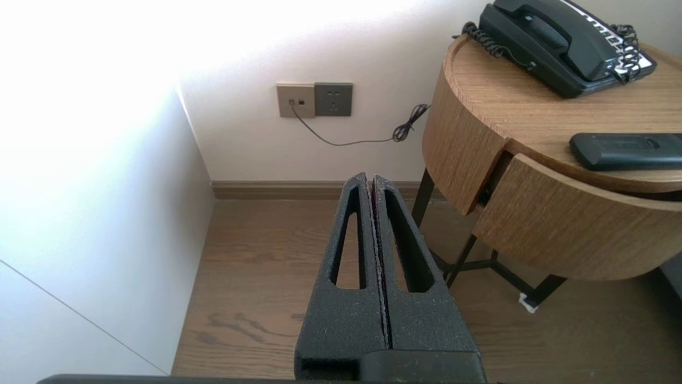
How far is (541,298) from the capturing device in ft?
2.65

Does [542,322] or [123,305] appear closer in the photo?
[123,305]

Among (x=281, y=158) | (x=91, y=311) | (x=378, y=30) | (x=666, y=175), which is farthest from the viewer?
(x=281, y=158)

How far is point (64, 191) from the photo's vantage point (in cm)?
43.8

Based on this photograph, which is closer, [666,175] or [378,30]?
[666,175]

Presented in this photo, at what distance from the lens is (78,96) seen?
459mm

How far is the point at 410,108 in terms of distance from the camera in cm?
81.7

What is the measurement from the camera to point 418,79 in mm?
759

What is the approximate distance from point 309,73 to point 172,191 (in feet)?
1.28

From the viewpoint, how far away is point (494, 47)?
1.631 feet

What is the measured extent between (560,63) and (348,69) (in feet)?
1.34

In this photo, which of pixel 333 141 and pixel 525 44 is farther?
pixel 333 141

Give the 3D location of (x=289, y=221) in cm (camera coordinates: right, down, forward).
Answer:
(-15.2, 7.0, 100.2)

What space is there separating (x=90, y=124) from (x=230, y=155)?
1.466 feet

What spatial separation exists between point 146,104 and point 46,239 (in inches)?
12.38

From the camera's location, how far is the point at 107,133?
0.52m

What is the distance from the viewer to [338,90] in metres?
0.77

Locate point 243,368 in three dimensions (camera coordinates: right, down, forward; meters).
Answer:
(-0.211, 0.366, 0.736)

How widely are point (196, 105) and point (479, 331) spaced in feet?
2.80

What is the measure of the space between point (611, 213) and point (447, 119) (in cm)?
21.4

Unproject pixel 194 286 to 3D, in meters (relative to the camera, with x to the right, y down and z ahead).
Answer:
(-0.367, 0.223, 0.862)

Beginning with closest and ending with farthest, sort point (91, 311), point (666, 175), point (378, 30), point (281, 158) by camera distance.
point (666, 175), point (91, 311), point (378, 30), point (281, 158)

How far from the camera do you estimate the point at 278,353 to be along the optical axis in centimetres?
75.7
